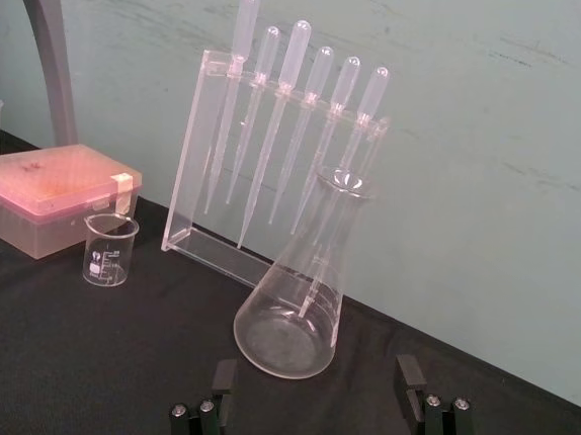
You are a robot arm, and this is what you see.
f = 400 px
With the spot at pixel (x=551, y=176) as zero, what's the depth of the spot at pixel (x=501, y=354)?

101 millimeters.

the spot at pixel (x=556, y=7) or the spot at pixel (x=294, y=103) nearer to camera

The spot at pixel (x=294, y=103).

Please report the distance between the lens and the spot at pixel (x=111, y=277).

321 millimeters.

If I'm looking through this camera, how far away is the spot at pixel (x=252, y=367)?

295 millimeters.

